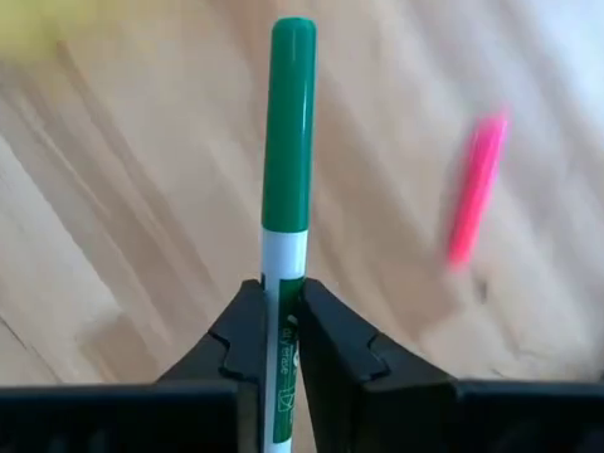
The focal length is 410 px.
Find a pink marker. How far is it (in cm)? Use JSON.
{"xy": [491, 131], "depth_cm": 23.5}
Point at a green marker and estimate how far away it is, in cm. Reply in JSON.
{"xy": [292, 79], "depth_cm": 8.5}
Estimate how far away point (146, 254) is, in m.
0.219
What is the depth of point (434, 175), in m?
0.234
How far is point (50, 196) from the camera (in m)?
0.210
